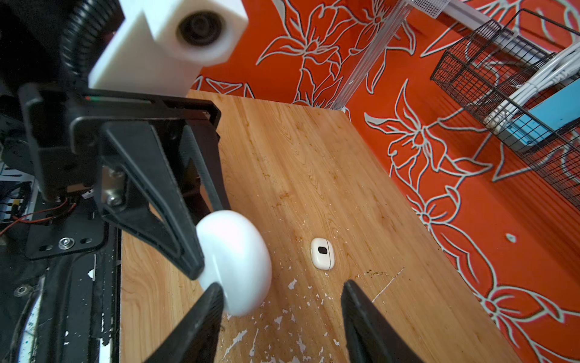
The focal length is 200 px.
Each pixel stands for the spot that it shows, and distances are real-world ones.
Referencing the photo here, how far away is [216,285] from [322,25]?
699mm

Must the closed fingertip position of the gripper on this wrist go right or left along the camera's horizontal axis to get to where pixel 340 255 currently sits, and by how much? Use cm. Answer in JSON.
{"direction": "right", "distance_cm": 11.9}

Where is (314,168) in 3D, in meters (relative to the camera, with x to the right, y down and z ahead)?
(0.085, -0.019, 0.548)

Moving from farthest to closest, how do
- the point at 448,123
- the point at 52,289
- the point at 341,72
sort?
the point at 341,72 > the point at 448,123 > the point at 52,289

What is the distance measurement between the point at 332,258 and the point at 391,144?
0.500 meters

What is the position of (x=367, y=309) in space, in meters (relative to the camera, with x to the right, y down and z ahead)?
(0.030, 0.045, 0.073)

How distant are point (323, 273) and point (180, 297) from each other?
239 millimetres

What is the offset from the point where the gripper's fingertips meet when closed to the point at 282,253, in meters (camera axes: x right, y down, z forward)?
(0.000, 0.081, 0.272)

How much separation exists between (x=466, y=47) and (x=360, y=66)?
12.16 inches

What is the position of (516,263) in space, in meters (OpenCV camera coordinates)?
(0.547, 0.192, 0.476)

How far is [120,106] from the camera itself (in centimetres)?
10.8

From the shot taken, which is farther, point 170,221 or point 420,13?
point 420,13

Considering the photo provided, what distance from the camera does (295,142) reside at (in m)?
0.579

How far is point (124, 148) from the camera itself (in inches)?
3.83

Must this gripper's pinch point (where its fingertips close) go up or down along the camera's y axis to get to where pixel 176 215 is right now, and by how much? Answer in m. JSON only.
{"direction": "up", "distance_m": 0.032}

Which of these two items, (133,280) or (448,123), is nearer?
(133,280)

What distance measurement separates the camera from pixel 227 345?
261 mm

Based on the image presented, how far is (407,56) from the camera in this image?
649 mm

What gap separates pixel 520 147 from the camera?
36.0cm

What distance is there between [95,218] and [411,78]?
0.829 m

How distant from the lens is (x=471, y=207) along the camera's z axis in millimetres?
538

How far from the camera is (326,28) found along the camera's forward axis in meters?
0.609

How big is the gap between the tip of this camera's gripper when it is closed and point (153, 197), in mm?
76

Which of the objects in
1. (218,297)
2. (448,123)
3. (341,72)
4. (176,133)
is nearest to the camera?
(218,297)

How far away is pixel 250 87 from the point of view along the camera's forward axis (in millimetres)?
658

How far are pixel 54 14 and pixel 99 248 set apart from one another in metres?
0.268

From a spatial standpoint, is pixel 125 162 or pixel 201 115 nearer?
pixel 125 162
